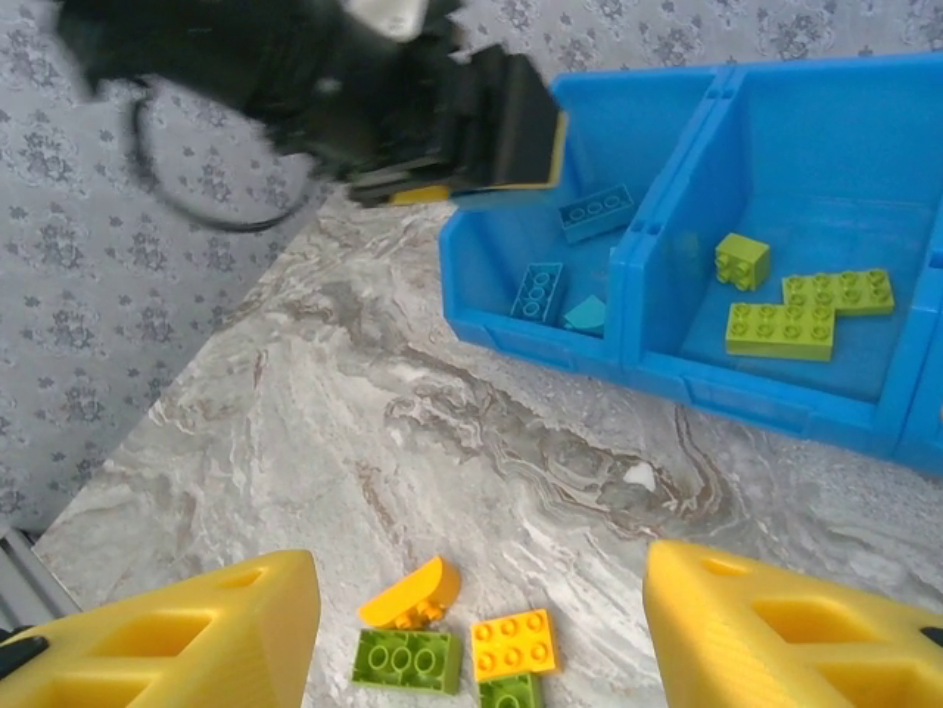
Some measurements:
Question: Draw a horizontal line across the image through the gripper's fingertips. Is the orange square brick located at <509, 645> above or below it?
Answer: Below

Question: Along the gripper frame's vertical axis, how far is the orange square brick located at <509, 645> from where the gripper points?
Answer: 8.7 inches down

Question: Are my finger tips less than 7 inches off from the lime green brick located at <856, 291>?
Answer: No

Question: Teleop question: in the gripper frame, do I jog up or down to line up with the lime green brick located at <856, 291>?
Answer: Down

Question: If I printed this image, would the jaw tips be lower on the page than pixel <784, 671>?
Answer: No

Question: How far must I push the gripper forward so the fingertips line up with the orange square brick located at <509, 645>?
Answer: About 6.2 inches

